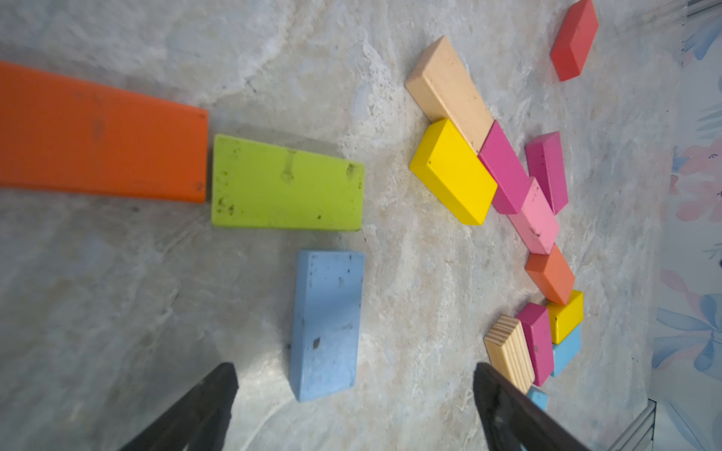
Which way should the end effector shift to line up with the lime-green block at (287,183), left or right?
left

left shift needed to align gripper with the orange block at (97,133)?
yes

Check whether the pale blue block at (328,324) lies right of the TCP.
no

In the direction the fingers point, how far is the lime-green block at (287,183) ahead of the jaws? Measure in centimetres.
roughly 3.0cm

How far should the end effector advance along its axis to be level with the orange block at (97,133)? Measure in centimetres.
roughly 1.1cm

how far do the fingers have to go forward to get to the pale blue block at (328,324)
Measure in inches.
roughly 0.7in

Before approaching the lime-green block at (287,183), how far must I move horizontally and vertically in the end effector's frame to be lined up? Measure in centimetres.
2.6cm to the left and 5.9cm up

